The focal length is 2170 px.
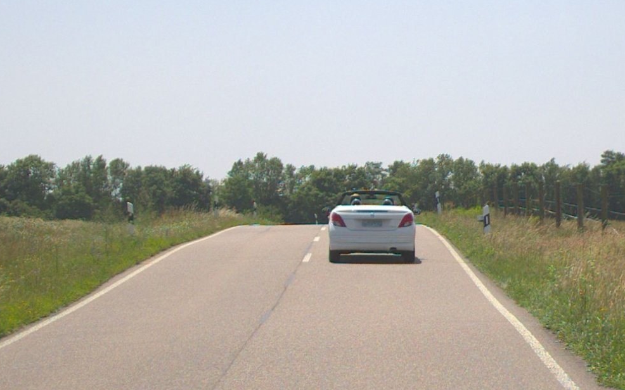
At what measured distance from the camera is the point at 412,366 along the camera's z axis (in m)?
18.7

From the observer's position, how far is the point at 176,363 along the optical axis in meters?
19.4

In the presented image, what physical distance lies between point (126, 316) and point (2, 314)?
255 centimetres

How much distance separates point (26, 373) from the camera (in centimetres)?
1937

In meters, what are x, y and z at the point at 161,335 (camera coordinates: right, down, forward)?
(-1.60, 1.49, 23.08)

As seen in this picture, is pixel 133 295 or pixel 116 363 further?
pixel 133 295

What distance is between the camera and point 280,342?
21374 millimetres

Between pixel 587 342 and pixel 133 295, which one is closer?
pixel 587 342

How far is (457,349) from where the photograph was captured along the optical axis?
20.5 meters

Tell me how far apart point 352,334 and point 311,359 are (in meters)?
2.82

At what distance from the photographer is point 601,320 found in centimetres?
2157

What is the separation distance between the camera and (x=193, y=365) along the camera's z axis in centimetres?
1916

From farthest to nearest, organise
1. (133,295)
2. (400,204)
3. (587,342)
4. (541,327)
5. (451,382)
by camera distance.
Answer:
(400,204), (133,295), (541,327), (587,342), (451,382)

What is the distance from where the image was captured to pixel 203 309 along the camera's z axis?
28.1 m

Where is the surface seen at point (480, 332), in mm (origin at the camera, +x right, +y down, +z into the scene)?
(1756, 1431, 22636)

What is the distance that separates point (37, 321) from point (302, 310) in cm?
332

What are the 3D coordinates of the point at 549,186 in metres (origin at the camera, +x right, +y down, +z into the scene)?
(6.77, -0.24, 61.91)

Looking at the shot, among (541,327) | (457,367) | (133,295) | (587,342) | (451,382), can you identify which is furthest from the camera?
(133,295)

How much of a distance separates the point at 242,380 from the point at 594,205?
29.7 meters

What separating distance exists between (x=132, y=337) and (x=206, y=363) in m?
4.27

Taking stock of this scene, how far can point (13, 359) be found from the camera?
69.3 feet

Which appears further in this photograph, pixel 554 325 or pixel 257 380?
pixel 554 325

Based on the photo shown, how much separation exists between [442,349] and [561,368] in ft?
6.58
